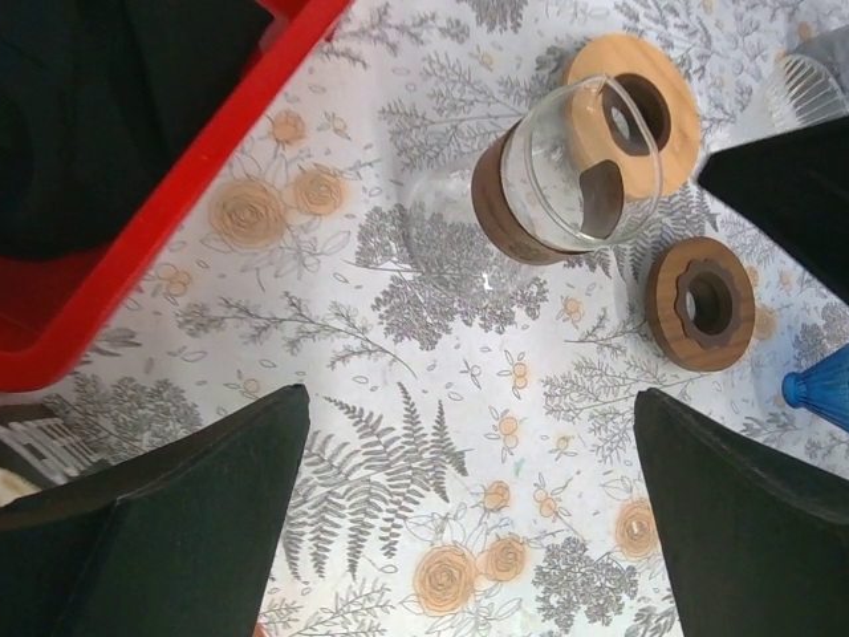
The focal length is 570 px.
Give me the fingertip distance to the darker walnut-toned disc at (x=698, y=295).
33.9cm

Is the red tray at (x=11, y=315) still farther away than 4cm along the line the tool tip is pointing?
yes

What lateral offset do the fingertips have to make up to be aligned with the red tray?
left 21.0cm

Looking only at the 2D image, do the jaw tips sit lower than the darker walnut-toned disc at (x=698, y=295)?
yes

